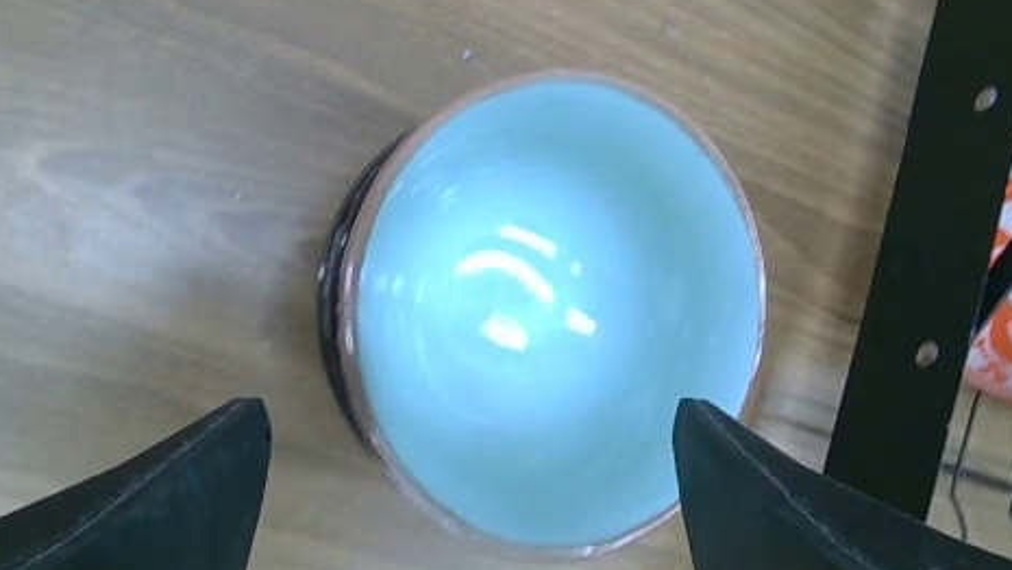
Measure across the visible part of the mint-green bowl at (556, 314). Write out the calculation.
Physical size ≈ 11.6 cm
Edges: (414, 504), (670, 112)
Size in the image = √((670 − 414)² + (504 − 112)²) = 468 px
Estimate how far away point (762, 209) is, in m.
0.34
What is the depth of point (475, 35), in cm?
29.4
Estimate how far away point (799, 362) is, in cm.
34.5
